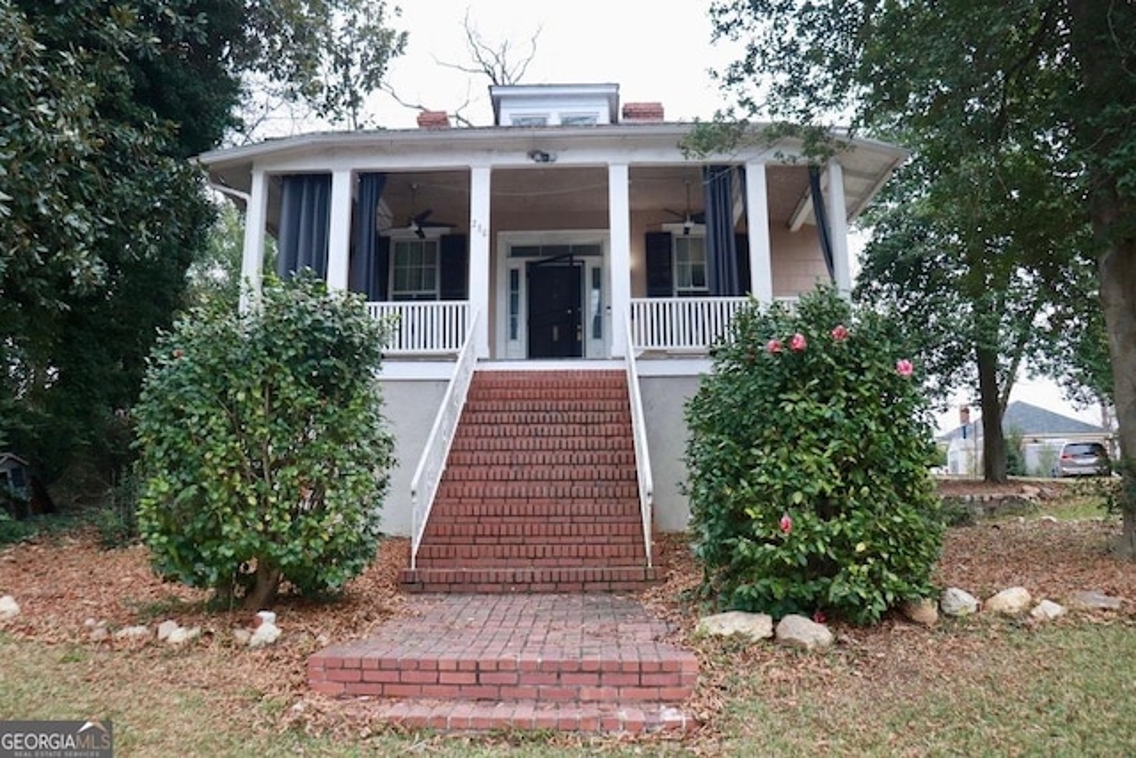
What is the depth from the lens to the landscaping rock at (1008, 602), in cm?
454.7
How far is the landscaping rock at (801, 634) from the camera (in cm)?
414.5
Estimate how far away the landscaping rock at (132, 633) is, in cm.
442.2
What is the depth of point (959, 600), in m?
4.512
